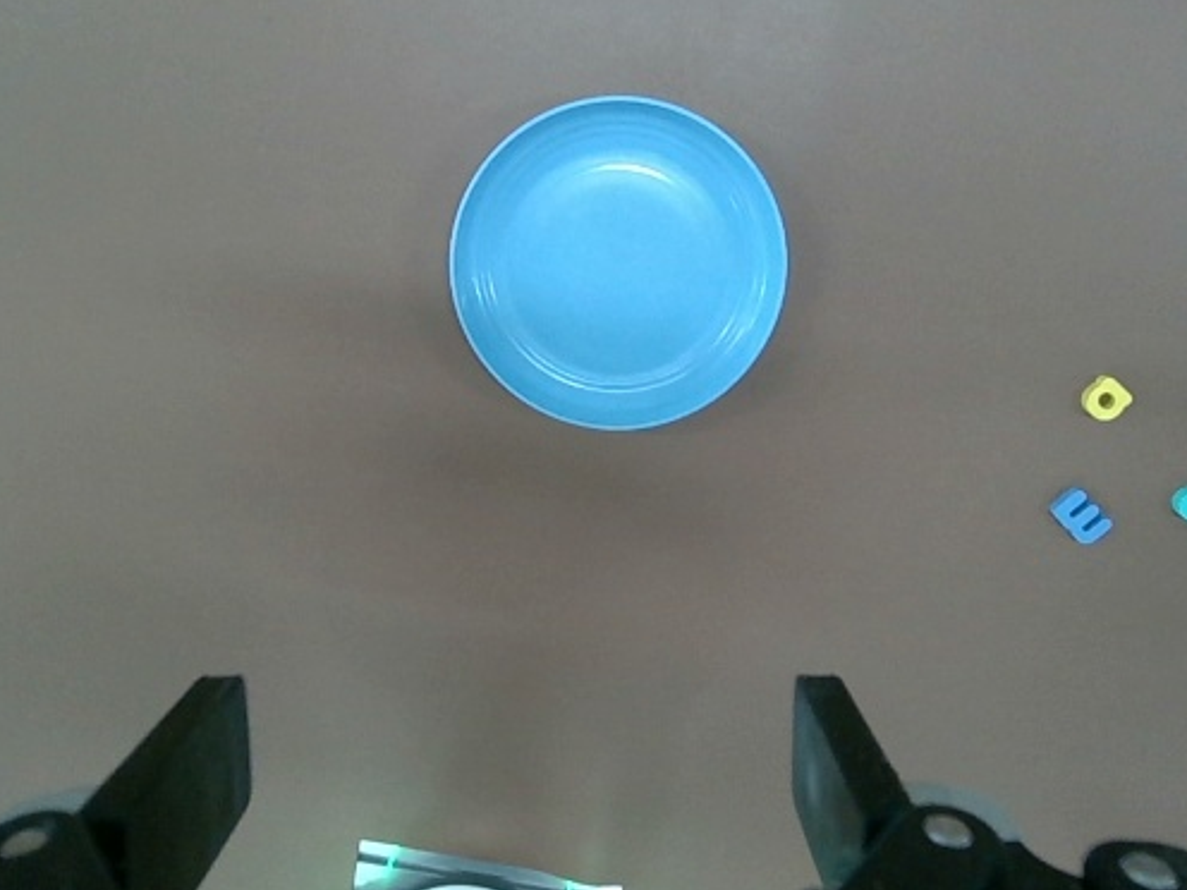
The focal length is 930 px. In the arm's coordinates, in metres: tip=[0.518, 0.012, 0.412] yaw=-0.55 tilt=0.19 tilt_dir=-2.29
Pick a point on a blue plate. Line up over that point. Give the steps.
Blue plate: at (618, 240)
Where the gripper would land: (584, 265)
Gap right in the image ≈ 0.021 m
Gap up in the image ≈ 0.015 m
Image right, in the arm's axes = (cos(yaw), sin(yaw)) = (cos(-0.55), sin(-0.55)) = (0.853, -0.523)
Image up, in the arm's axes = (-sin(yaw), cos(yaw)) = (0.523, 0.853)
Move = gap right · image right + gap up · image up = 0.021 · (0.853, -0.523) + 0.015 · (0.523, 0.853) = (0.026, 0.002) m
Target = tip + move = (0.518, 0.012) + (0.026, 0.002) = (0.544, 0.014) m
Length of the move = √(0.026² + 0.002²) = 0.026 m
Already lined up (within 0.02 m)? 0.026 ≥ 0.02, so no
